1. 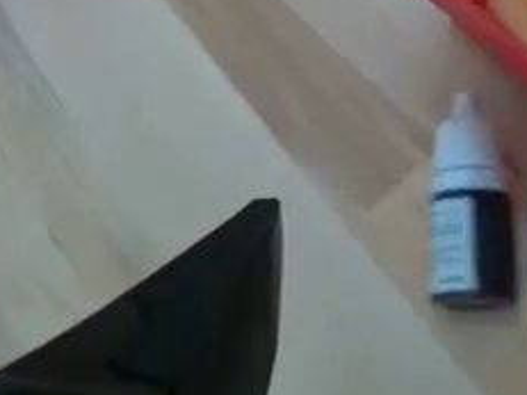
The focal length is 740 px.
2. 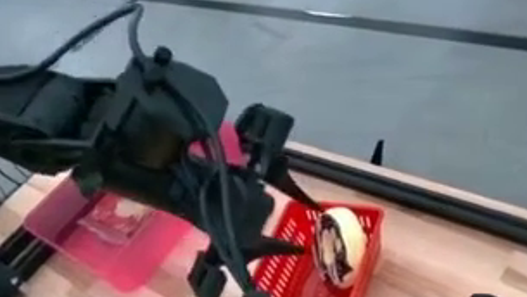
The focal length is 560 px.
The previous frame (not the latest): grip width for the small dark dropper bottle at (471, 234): 1.8 cm
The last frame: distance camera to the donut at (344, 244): 55.5 cm
